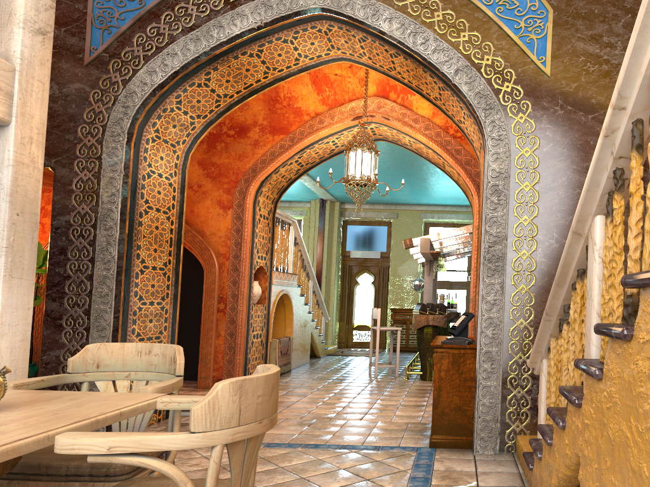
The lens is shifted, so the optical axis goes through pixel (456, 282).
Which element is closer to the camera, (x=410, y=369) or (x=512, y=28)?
(x=512, y=28)

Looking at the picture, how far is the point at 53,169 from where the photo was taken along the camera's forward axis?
5.46 meters

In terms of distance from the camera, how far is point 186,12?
18.1ft

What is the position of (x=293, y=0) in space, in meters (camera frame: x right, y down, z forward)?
(-1.67, -2.83, 5.42)

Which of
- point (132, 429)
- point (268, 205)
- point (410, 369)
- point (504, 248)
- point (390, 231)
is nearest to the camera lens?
point (132, 429)

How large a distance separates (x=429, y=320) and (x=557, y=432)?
666 cm

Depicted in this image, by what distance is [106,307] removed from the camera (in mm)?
5294

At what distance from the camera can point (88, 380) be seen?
304 centimetres

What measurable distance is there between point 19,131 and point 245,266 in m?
5.28

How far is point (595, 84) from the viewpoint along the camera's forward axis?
547cm

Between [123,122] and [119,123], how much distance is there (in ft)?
0.14

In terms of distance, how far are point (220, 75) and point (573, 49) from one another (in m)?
3.77

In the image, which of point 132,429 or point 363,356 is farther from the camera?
point 363,356

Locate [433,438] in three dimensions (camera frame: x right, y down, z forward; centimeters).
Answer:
(-19, 156, 540)

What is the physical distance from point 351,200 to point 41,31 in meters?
12.5

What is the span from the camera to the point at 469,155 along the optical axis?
866cm

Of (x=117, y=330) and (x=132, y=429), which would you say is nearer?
(x=132, y=429)

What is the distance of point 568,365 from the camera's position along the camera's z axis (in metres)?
3.50

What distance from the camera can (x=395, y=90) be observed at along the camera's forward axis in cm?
849

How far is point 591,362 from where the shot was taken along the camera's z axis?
2.54m

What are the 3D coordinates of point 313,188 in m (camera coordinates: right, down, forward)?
(-3.80, -2.48, 14.29)

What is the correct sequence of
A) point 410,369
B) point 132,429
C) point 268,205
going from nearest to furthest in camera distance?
point 132,429, point 268,205, point 410,369

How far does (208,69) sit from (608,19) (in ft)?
13.7
